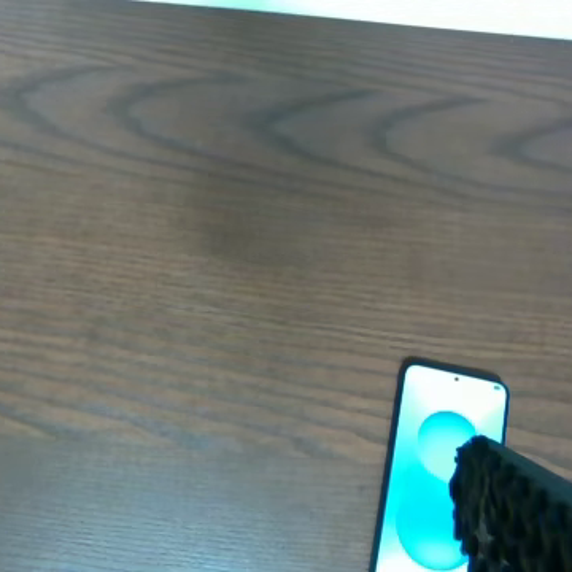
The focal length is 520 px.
In a straight line, how far is the phone from the fingertips, in millimeters? Leave out the unit.
311
